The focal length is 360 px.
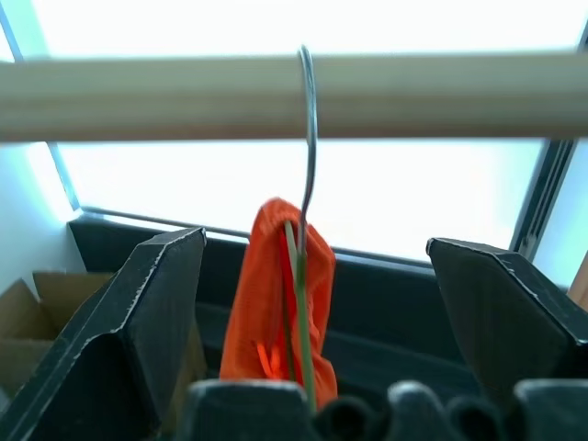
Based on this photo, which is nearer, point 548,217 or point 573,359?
point 573,359

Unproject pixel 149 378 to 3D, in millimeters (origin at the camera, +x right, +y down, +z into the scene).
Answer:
(-25, 28, 64)

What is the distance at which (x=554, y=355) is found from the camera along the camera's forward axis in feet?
0.20

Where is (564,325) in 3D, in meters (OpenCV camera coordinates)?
(0.046, 0.018, 0.060)

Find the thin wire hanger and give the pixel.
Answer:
[310,118]

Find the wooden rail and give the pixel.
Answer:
(138,97)

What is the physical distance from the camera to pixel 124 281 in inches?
2.65

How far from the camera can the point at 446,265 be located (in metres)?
0.10

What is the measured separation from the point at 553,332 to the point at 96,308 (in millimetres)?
78

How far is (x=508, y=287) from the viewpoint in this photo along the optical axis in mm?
70

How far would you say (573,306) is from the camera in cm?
6.4

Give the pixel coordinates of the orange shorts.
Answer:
(276, 304)

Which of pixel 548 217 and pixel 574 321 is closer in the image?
pixel 574 321

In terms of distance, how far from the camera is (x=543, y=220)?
75.7 centimetres

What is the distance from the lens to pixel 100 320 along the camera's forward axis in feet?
0.20

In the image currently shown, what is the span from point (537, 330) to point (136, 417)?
73mm

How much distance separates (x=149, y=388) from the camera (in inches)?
2.50

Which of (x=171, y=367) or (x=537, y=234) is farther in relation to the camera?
(x=537, y=234)

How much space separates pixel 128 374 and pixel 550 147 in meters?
0.84
